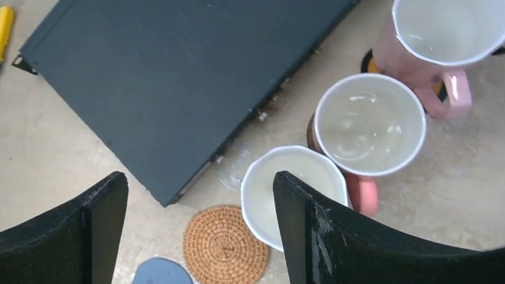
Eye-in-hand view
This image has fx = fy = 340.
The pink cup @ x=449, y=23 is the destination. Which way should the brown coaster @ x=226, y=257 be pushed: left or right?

right

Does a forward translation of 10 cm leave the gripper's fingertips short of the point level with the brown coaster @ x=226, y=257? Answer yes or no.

no

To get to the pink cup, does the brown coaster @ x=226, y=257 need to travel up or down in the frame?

up

